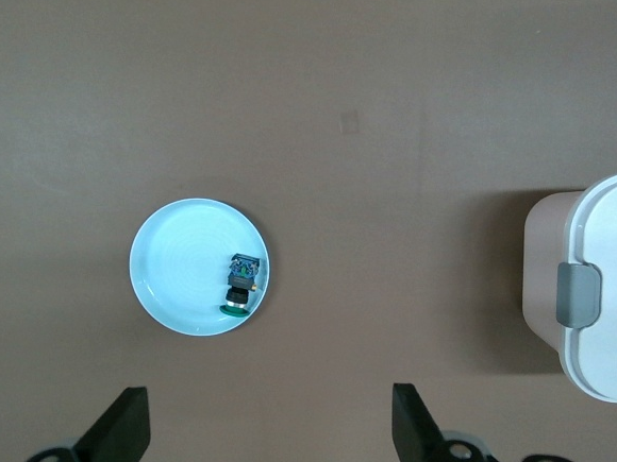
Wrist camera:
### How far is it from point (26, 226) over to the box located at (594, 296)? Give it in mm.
684 millimetres

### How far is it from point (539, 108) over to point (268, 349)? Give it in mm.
481 millimetres

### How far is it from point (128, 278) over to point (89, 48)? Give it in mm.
306 millimetres

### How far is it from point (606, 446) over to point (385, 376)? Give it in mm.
331 millimetres

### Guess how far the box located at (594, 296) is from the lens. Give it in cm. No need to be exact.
41 centimetres

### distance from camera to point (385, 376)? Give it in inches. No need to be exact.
23 inches

